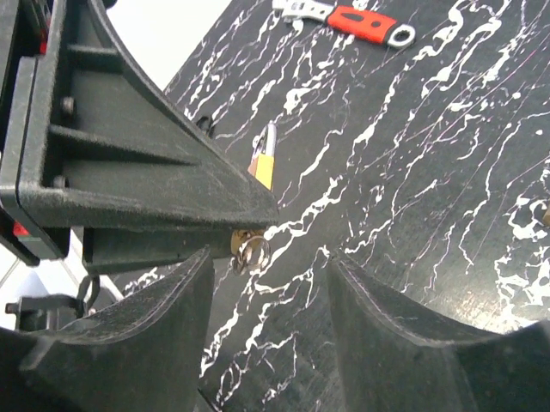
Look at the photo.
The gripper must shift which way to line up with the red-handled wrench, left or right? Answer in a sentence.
The side of the gripper that the red-handled wrench is on is the right.
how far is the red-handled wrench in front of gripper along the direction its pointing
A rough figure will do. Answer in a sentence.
In the gripper's forward direction, the gap from the tips to the red-handled wrench measures 40 cm.
